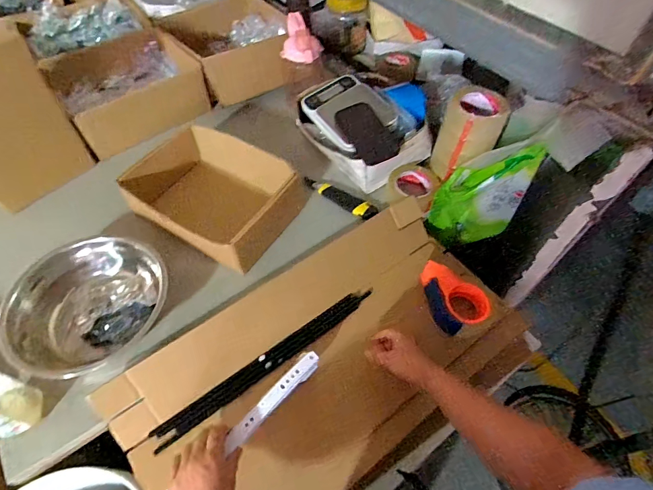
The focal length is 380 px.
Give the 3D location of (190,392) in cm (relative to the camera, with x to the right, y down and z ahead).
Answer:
(-22.6, 24.4, 63.6)

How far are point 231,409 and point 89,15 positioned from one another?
1.166 metres

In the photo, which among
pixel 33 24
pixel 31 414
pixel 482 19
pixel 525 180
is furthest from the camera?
pixel 33 24

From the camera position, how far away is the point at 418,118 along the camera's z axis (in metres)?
0.886

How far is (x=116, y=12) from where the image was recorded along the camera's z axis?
1.125m

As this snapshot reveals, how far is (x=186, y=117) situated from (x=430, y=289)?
0.764 m

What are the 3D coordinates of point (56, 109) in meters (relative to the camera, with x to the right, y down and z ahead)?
(-0.570, -0.286, 0.808)

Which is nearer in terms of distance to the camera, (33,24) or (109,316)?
(109,316)

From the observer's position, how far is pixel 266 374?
26.45 inches

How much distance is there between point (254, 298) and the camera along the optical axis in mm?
671

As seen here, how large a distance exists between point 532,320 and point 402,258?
39.6cm

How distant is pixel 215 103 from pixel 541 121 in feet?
2.526

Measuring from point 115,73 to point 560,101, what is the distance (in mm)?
1053

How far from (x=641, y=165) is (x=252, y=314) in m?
0.716

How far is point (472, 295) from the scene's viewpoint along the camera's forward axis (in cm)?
71.8

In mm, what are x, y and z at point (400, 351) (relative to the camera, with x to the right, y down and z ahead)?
(118, 170, 615)

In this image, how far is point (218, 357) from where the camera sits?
65.5cm

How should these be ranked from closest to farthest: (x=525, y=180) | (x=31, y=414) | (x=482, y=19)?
(x=31, y=414), (x=482, y=19), (x=525, y=180)

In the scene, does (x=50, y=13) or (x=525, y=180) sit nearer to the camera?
(x=525, y=180)

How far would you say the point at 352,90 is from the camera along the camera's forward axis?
89.1 cm

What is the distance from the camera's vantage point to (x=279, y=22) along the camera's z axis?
117.9 cm

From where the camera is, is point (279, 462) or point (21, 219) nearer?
point (279, 462)

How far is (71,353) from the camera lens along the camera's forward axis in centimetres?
63.4
